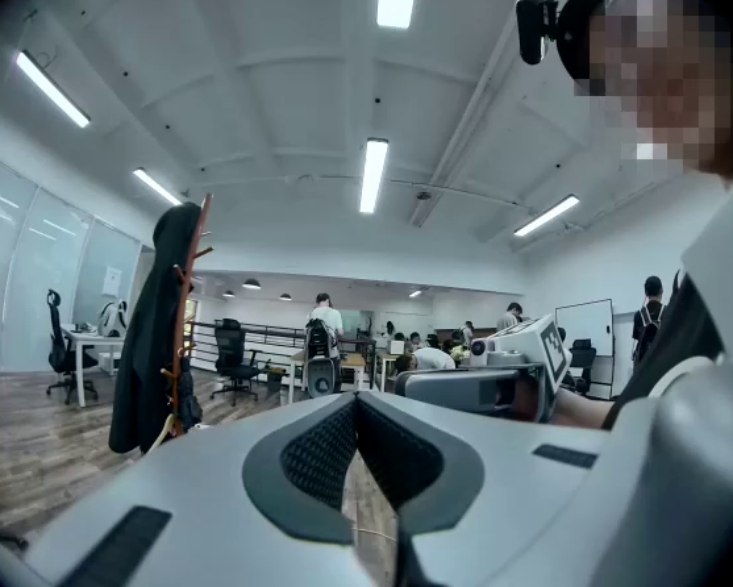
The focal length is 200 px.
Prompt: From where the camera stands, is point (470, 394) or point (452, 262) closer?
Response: Point (470, 394).

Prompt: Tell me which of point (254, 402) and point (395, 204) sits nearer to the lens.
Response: Point (254, 402).

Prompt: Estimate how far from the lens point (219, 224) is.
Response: About 3.63 m.

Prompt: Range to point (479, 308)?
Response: About 4.78 m.

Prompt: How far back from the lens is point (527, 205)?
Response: About 2.90 m.

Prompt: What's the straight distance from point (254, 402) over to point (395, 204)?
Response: About 4.10 m.

